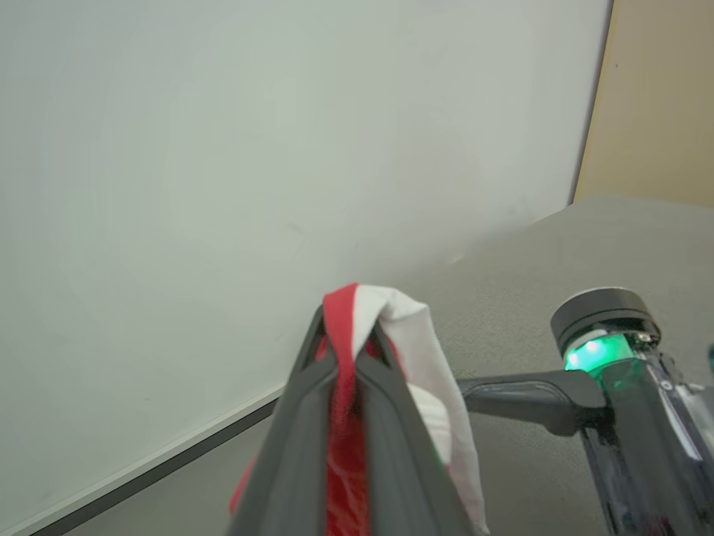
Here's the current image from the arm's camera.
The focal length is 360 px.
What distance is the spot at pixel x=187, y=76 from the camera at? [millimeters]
The distance between the lens and the spot at pixel x=187, y=76 is 526mm.
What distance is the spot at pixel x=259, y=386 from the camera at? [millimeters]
The distance between the lens and the spot at pixel x=259, y=386 is 778mm.
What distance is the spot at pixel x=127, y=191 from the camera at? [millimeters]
The distance between the lens and the spot at pixel x=127, y=191 is 520mm.
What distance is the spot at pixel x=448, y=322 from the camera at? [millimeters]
The distance between the lens and the spot at pixel x=448, y=322 is 593mm.
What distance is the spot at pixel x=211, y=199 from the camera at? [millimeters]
The distance between the lens and the spot at pixel x=211, y=199 is 601mm.
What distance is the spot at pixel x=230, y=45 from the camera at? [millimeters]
The distance between the lens and the spot at pixel x=230, y=45 is 550mm.
